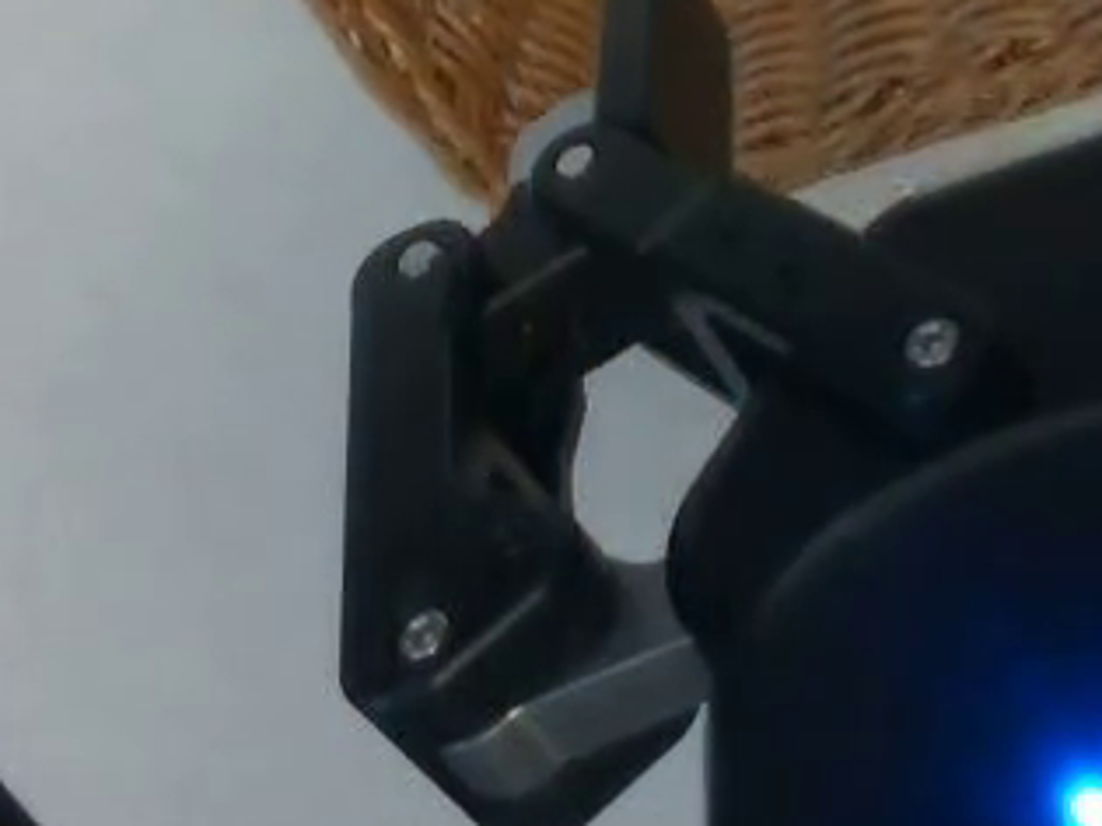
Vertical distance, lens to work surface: 0.426 metres.
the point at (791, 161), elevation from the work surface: 0.052 metres.
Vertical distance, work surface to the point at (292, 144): 0.000 metres.
